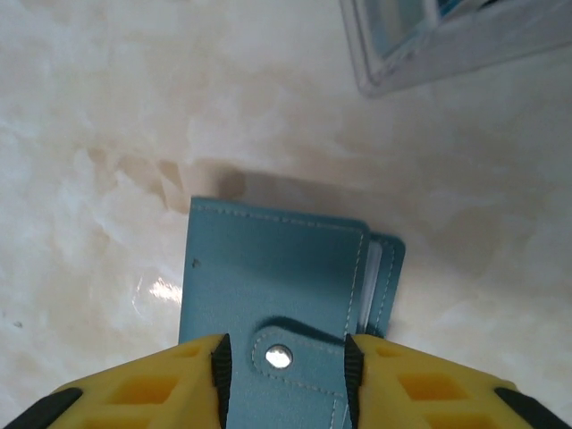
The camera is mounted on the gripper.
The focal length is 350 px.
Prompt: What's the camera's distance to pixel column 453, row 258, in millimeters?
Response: 130 millimeters

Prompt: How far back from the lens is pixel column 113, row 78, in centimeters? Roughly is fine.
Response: 15 centimeters

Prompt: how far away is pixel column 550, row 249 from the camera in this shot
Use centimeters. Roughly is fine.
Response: 12 centimeters

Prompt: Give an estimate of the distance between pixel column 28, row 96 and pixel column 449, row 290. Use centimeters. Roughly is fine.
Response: 20 centimeters

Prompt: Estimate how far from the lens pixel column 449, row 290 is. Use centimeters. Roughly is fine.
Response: 13 centimeters

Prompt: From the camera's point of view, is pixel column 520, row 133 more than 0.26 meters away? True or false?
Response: false

